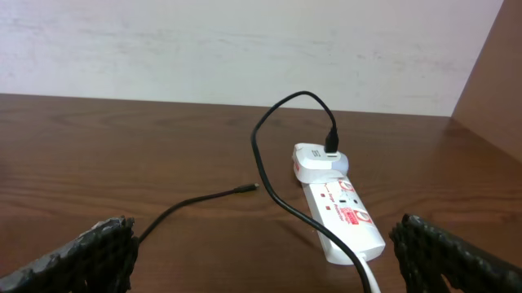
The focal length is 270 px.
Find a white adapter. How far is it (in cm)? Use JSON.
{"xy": [320, 167], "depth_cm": 34.1}
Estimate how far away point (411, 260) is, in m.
0.090
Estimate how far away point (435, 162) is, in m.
0.468
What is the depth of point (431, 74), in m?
0.610
